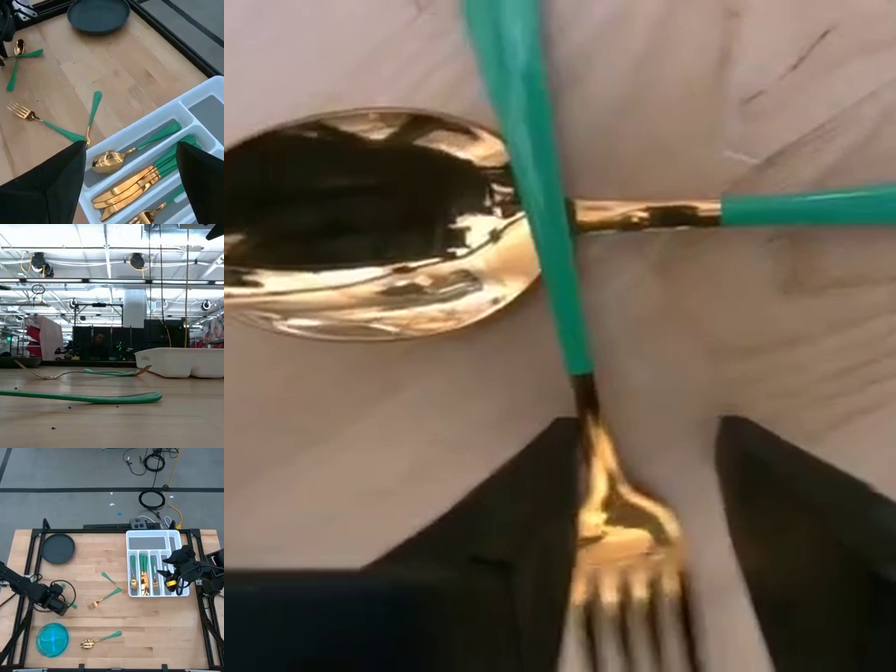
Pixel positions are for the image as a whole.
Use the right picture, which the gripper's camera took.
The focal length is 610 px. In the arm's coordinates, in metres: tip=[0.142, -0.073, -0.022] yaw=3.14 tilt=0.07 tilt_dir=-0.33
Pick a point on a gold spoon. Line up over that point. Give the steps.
Gold spoon: pixel (344, 223)
Going straight down, the gripper lands at: (646, 448)
Error right in the picture ≈ -0.044 m
Error up in the picture ≈ 0.042 m
Picture right, in the arm's axes = (cos(yaw), sin(yaw)) = (cos(3.14), sin(3.14)) = (-1.000, 0.002)
Picture up, in the arm's axes = (-sin(yaw), cos(yaw)) = (-0.002, -1.000)
Move = error right * picture right + error up * picture up = -0.044 * (-1.000, 0.002) + 0.042 * (-0.002, -1.000) = (0.044, -0.042) m
Target = tip + move = (0.142, -0.073) + (0.044, -0.042) = (0.186, -0.115) m
Length of the move = sqrt(0.044^2 + (-0.042)^2) = 0.061 m
Lined up to begin with (within 0.02 m)? 0.061 >= 0.02, so no
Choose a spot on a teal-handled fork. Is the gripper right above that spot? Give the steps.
Teal-handled fork: pixel (547, 223)
Going straight down, the gripper lands at: (646, 448)
Error right in the picture ≈ -0.015 m
Error up in the picture ≈ 0.041 m
Picture right, in the arm's axes = (cos(yaw), sin(yaw)) = (cos(3.14), sin(3.14)) = (-1.000, 0.002)
Picture up, in the arm's axes = (-sin(yaw), cos(yaw)) = (-0.002, -1.000)
Move = error right * picture right + error up * picture up = -0.015 * (-1.000, 0.002) + 0.041 * (-0.002, -1.000) = (0.015, -0.041) m
Target = tip + move = (0.142, -0.073) + (0.015, -0.041) = (0.157, -0.114) m
Length of the move = sqrt(0.015^2 + (-0.041)^2) = 0.044 m
Lined up (within 0.02 m)? 0.044 >= 0.02, so no
